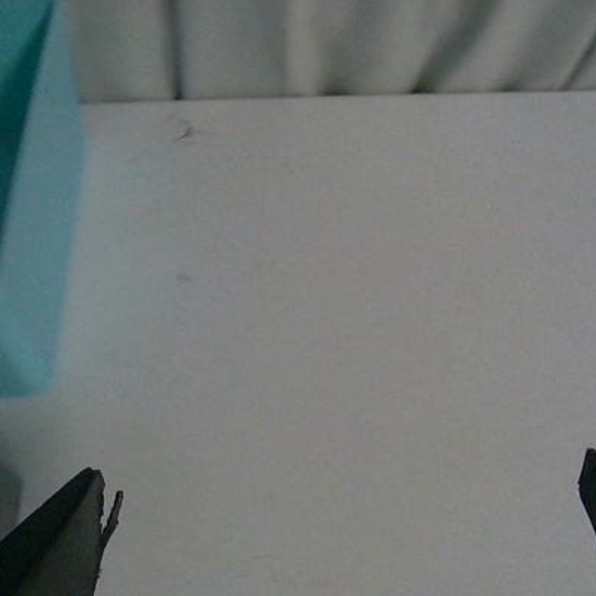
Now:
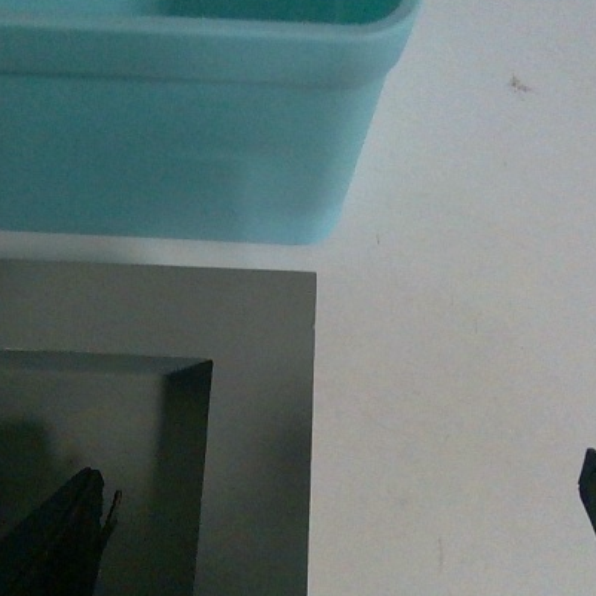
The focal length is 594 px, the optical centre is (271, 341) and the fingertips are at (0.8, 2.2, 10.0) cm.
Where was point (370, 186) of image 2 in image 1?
[80, 352]
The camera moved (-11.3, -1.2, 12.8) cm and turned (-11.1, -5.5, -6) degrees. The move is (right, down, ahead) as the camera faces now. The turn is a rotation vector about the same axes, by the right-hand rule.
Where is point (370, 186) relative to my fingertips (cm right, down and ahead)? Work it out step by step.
Same point in image 1: (80, 352)
Lens distortion: small
With the camera's turn undone = (80, 352) rotated by (11.1, 5.5, 6) degrees = (144, 220)
Shift in x = 144 - 370 = -226 px
Pixels from centre = 144 - 271 = -127 px
Depth = (focal length × move right - pixels from centre × move ahead) / shift = (594 × (-11.3) - (-127) × 12.8) / (-226) = (-6712.2 - (-1625.6)) / (-226) = -5086.6 / (-226) = 22.5 cm
Right of the camera = (x - centre x) × depth / focal length = (370 - 271) × 22.5 / 594 = 3.8 cm
Down from the camera = (y - centre y) × depth / focal length = (186 - 341) × 22.5 / 594 = -5.9 cm
Offset = (right, down, depth) - fingertips = (3.8, -5.9, 22.5) - (0.8, 2.2, 10.0) = (3.0, -8.1, 12.5) cm
Between the fingers? no
